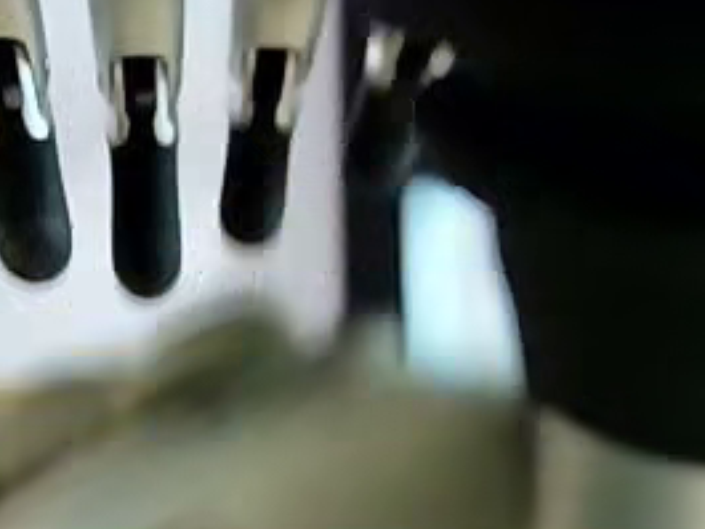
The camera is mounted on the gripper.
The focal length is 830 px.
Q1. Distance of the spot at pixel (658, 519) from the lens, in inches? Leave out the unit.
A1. 3

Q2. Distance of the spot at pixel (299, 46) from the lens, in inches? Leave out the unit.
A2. 5

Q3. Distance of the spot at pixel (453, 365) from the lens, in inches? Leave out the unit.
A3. 9

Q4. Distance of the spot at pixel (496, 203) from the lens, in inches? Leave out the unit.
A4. 3

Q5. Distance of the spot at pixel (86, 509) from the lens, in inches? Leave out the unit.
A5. 4

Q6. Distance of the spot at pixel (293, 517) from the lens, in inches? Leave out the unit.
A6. 4

